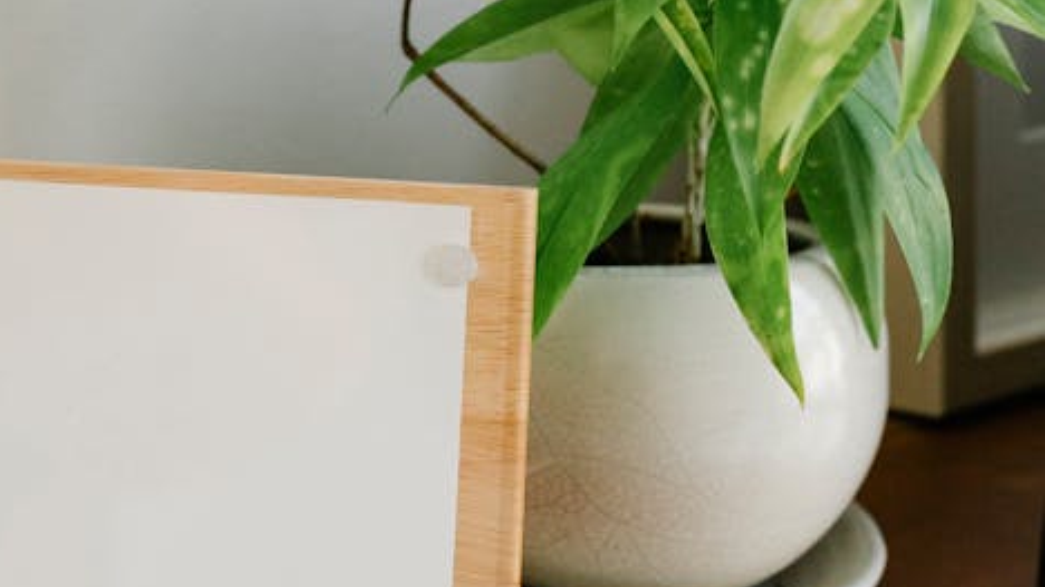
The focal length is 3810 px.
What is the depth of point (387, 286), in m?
0.974
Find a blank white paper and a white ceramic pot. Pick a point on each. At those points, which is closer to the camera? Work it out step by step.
Blank white paper: pixel (43, 509), depth ≈ 96.1 cm
White ceramic pot: pixel (688, 434), depth ≈ 105.9 cm
Comparison: 96.1 < 105.9
Answer: blank white paper
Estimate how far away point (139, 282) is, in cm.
96.8
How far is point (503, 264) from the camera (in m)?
0.978
